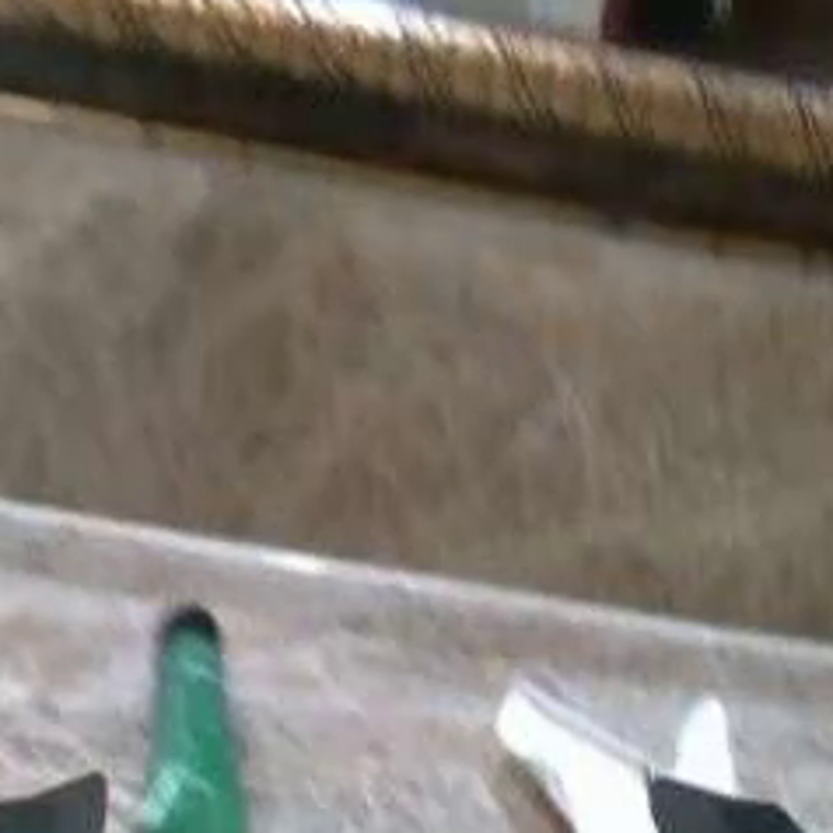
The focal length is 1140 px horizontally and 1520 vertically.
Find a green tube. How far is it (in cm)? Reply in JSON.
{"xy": [190, 764], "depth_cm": 32.9}
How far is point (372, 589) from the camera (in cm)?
48.2
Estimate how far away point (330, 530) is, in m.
0.491
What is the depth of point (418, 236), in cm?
46.4
